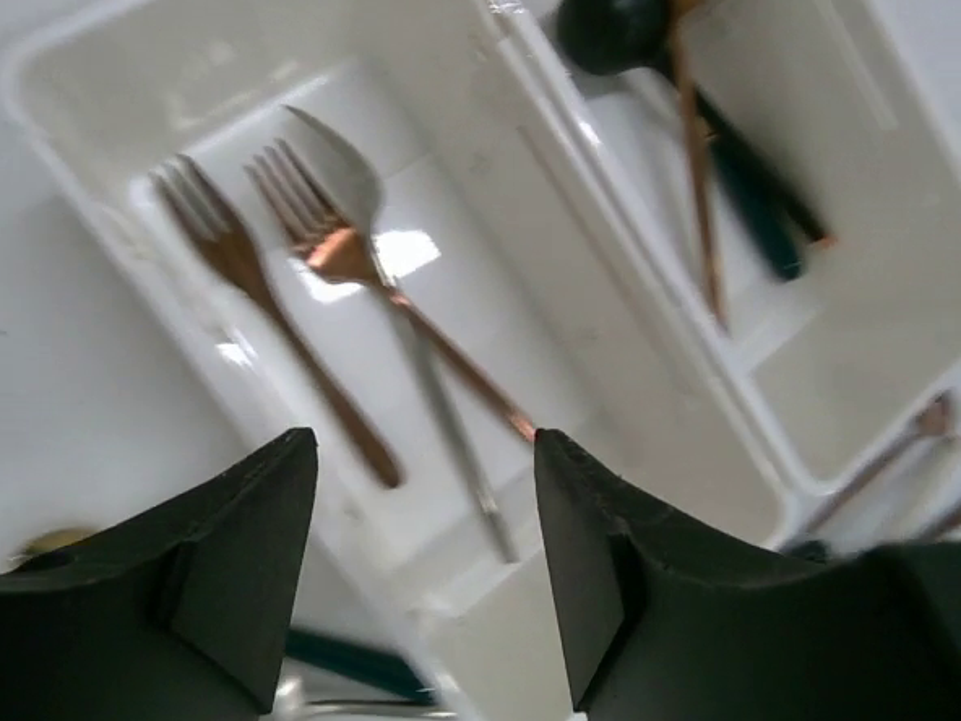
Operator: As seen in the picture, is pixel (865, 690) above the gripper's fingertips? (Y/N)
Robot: N.
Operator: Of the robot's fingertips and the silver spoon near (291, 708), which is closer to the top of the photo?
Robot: The robot's fingertips.
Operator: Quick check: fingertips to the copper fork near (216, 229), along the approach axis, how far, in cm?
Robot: 13.2 centimetres.
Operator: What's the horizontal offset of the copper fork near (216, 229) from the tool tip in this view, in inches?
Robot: Left by 3.5 inches.
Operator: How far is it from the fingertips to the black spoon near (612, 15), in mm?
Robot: 220 millimetres.
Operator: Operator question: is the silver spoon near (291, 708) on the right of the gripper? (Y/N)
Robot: N.
